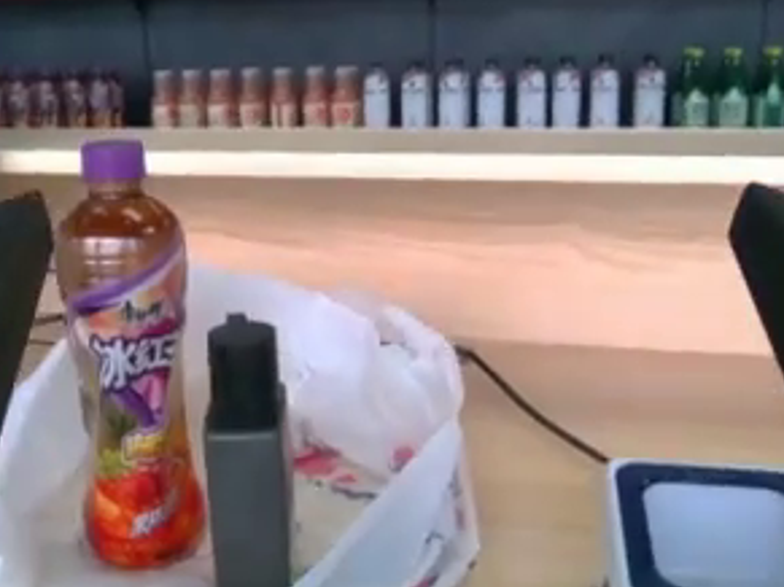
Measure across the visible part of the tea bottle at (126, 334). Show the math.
Real span ≈ 21.2 cm
Edges: (113, 140), (142, 569)
Apparent span = √((142 - 113)² + (569 - 140)²) = 430 px
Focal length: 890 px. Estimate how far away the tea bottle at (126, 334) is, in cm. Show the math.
Depth = focal length · real span / apparent span = 890 · 21.2 / 430 = 43.9 cm
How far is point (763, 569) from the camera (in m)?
0.34
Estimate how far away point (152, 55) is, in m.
2.24
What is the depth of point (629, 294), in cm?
70.3
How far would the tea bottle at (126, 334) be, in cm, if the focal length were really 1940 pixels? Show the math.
Depth = focal length · real span / apparent span = 1940 · 21.2 / 430 = 95.6 cm
